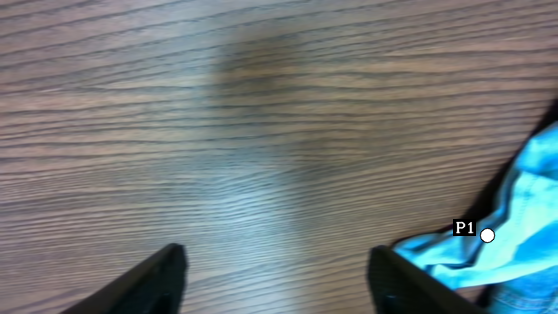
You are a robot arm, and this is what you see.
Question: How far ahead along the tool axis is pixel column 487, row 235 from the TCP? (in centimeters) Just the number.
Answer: 9.5

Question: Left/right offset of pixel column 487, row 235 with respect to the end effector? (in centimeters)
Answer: right by 15.8

